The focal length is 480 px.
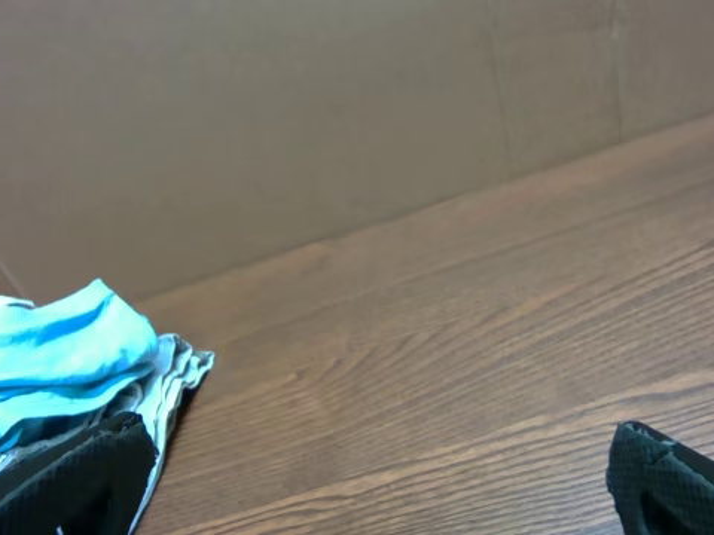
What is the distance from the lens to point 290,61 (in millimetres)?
544

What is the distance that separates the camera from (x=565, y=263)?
416 mm

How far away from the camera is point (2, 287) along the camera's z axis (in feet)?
2.141

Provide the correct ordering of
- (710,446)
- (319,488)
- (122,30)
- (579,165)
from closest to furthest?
(710,446) → (319,488) → (122,30) → (579,165)

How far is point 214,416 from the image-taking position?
39.7 centimetres

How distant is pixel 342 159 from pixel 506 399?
37.6 centimetres

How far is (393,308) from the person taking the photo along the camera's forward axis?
1.473 ft

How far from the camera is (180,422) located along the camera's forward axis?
40.7cm

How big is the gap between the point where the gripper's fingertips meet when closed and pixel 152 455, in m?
0.047

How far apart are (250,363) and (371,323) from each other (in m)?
0.117

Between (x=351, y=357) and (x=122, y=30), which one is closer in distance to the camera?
(x=351, y=357)

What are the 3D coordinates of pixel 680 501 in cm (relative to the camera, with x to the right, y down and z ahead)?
(5.0, 3.6, 7.1)

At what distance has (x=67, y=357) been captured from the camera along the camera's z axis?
0.345m

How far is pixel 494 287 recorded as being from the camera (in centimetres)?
42.4

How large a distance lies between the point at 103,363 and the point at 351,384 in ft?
0.588

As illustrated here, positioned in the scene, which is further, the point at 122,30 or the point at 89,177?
the point at 89,177

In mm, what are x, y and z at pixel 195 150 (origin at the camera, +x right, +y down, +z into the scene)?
(-191, -139, 583)

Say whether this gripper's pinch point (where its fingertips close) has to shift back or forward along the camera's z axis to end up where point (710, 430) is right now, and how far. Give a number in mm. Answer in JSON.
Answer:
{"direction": "forward", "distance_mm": 152}

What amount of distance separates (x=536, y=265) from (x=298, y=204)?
0.312m

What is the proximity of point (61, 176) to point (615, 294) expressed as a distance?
2.000ft

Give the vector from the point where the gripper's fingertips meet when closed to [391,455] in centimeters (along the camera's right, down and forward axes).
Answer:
(1.8, 8.6, 21.1)

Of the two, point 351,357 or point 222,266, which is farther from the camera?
point 222,266

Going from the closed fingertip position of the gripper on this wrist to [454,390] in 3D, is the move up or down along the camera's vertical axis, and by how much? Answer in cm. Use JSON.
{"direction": "down", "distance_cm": 5.2}

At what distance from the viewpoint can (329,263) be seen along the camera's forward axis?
570 millimetres

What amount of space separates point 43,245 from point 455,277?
1.708ft

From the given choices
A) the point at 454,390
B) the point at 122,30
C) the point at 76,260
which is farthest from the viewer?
the point at 76,260

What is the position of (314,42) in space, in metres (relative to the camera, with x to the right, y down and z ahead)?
(-0.046, -0.249, 0.535)
